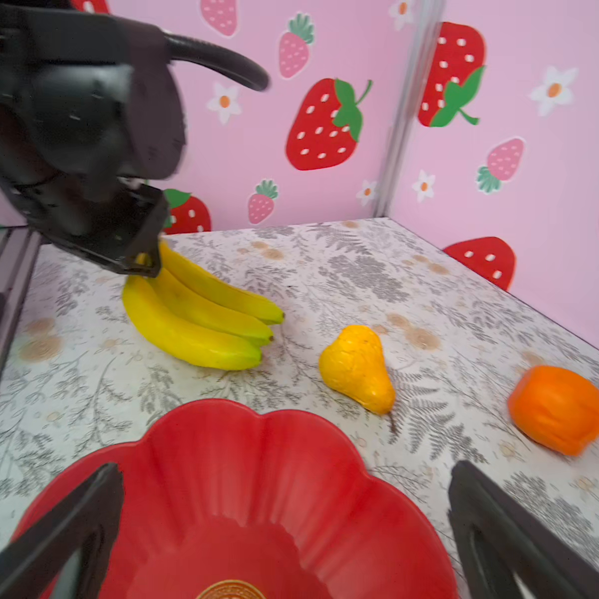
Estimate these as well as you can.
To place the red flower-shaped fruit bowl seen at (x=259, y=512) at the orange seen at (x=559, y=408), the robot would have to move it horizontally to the right in the image.
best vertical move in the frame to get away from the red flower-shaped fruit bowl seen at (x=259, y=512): up
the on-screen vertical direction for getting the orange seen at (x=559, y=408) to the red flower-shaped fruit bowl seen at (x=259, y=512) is down
